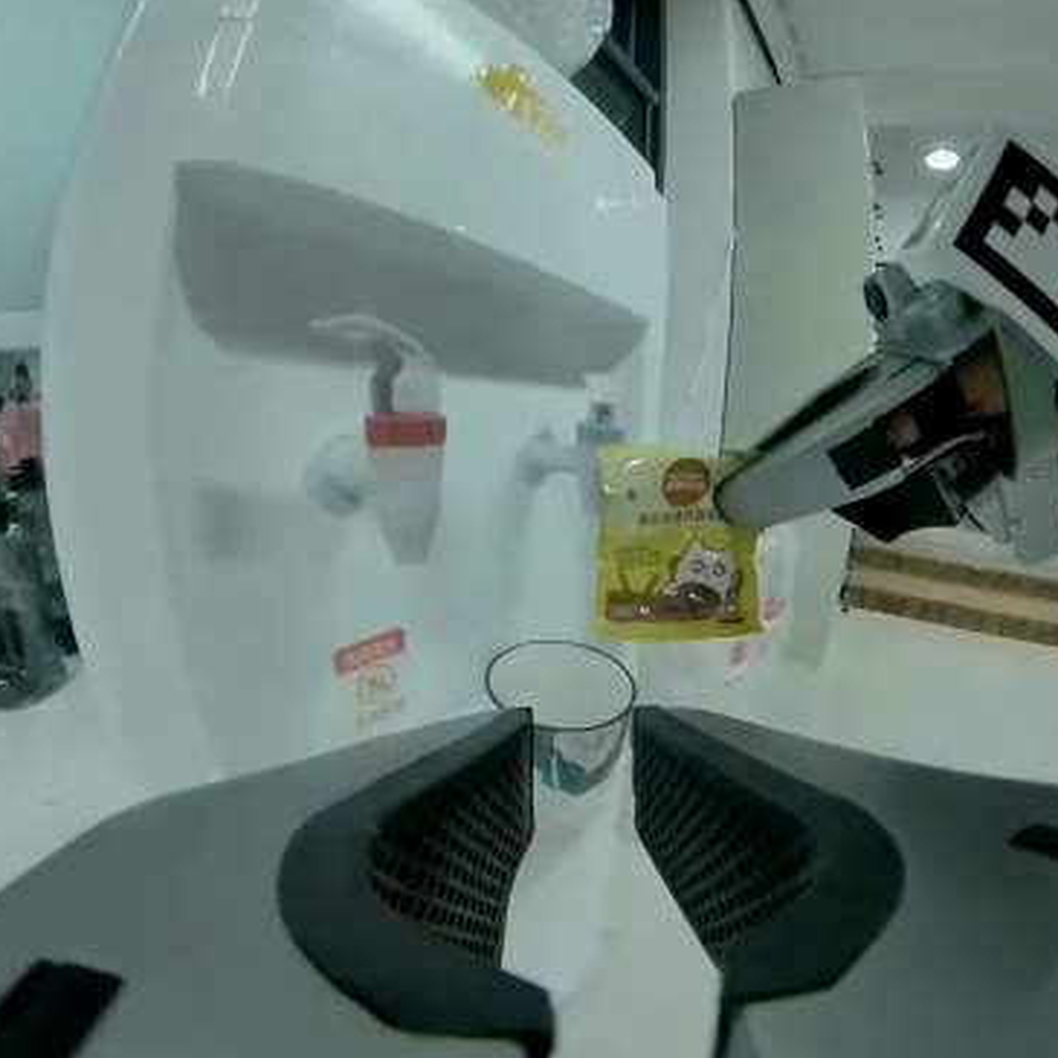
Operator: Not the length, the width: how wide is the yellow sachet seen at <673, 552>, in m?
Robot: 0.077
